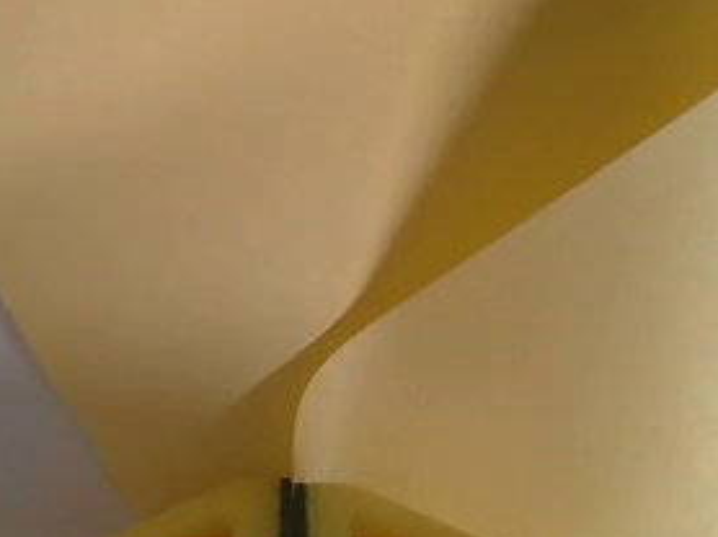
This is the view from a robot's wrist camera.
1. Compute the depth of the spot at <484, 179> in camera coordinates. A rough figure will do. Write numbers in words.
One hundred three millimetres
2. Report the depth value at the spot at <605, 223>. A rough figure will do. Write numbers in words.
One hundred five millimetres
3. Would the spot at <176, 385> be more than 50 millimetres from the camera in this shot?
Yes
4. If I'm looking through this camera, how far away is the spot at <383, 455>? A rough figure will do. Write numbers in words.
One hundred millimetres
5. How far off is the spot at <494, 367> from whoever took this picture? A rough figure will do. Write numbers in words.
One hundred two millimetres
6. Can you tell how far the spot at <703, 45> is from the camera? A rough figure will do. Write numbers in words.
One hundred ten millimetres
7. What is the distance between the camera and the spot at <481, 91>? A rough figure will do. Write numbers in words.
One hundred three millimetres
